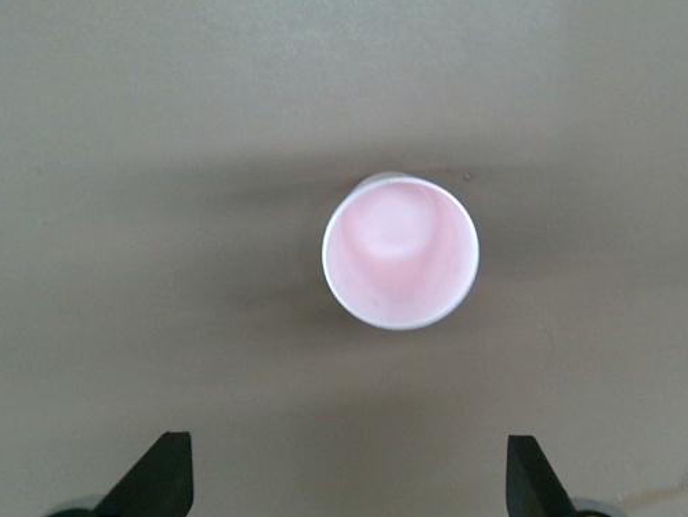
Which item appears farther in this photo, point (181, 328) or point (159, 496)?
point (181, 328)

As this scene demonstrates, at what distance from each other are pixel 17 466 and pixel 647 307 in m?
0.456

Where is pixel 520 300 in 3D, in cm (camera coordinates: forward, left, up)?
(35.6, -12.0, -2.9)

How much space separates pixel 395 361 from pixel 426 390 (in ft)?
0.106

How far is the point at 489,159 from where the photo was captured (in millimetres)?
326

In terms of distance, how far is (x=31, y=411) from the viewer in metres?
0.382

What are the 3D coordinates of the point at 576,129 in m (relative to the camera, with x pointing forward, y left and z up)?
(0.319, -0.144, 0.080)

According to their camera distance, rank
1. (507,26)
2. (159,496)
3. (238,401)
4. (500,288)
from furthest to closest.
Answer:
(238,401)
(500,288)
(507,26)
(159,496)

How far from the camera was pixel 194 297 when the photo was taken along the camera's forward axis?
1.165 feet

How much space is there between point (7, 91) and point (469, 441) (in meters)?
0.372

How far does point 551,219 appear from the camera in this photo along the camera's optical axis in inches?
13.29

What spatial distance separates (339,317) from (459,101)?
0.519 feet

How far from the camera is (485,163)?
12.86 inches

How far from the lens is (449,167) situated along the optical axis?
327 mm

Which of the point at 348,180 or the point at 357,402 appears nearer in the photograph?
the point at 348,180

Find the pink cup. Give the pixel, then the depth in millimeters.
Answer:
[398,252], 332 millimeters

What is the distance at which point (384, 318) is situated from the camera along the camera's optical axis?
275 mm

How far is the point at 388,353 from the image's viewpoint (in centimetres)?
36.9
